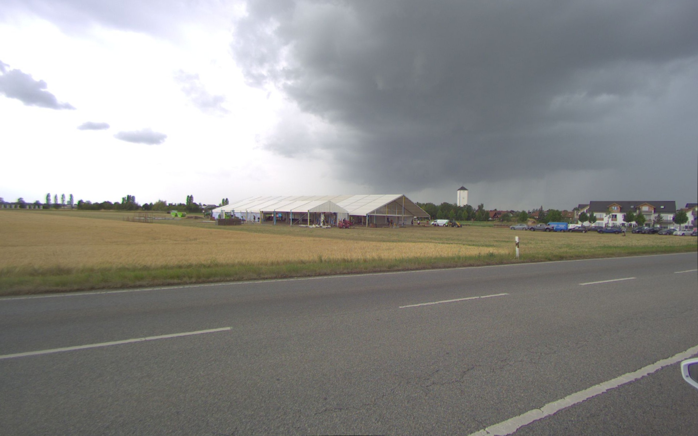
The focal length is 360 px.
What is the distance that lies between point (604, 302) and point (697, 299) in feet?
7.16

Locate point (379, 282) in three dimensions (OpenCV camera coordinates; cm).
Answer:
(69, 146, 874)

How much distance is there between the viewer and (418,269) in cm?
1131

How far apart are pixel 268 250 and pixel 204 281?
23.7 feet

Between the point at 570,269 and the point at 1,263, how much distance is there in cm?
1696

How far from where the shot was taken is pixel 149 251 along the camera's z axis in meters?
13.7

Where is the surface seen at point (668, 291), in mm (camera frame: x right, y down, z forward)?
(7239, 1558, 8192)

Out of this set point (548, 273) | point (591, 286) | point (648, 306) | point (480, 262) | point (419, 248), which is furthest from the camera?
point (419, 248)

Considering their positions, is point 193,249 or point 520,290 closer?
point 520,290

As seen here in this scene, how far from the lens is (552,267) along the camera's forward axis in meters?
12.3

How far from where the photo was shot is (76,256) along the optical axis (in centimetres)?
1142

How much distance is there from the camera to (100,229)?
103 feet

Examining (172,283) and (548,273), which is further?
(548,273)

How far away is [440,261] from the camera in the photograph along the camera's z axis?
42.2ft

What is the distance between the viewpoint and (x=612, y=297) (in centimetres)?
722

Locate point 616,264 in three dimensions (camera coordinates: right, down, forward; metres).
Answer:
(10.02, 1.59, 13.54)

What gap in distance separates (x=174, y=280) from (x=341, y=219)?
229 ft

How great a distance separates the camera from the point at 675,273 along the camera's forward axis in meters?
11.4

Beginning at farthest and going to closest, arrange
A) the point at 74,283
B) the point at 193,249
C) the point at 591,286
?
1. the point at 193,249
2. the point at 591,286
3. the point at 74,283

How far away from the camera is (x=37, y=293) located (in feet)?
23.0

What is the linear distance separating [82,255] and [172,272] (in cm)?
546

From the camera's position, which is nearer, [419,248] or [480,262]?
[480,262]

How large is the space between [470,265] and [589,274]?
3.45 metres
